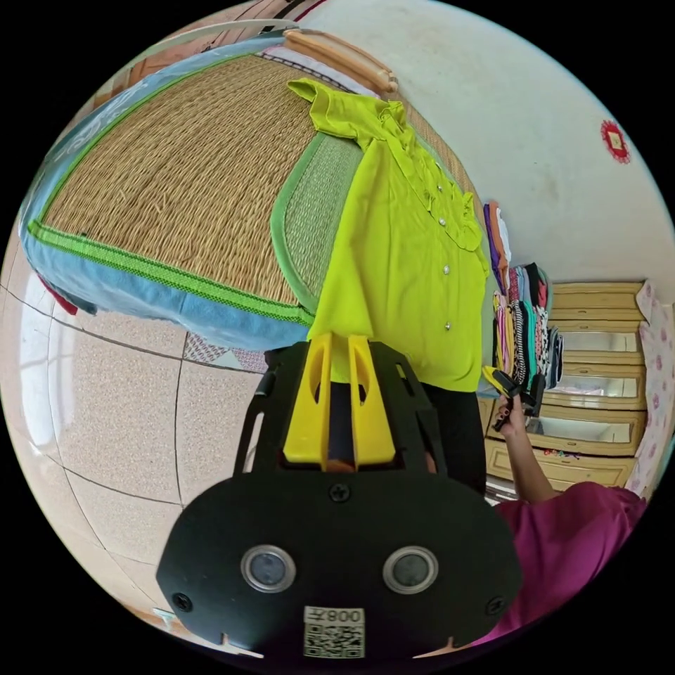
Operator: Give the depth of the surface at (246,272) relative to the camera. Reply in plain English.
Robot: Its depth is about 217 mm.
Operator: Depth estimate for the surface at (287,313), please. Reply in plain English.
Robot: Looks like 247 mm.
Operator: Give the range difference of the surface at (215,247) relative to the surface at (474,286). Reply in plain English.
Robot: -505 mm, approximately.
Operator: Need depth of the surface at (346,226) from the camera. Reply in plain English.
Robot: Looks like 289 mm.
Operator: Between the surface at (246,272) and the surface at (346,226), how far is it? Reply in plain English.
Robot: They're about 179 mm apart.
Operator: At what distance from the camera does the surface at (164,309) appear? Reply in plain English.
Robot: Around 186 mm.
